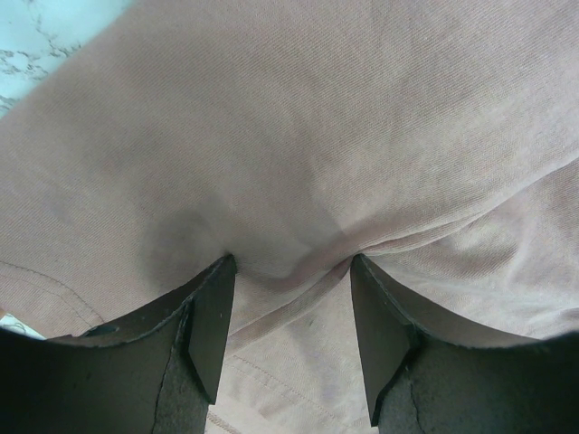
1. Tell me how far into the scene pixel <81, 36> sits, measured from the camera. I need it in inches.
Approx. 4.4 in.
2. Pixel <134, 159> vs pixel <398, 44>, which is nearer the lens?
Pixel <398, 44>.
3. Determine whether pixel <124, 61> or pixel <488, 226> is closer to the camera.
Pixel <124, 61>.
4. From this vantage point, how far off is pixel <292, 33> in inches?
Approx. 4.2 in.
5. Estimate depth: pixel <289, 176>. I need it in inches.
Approx. 5.2 in.
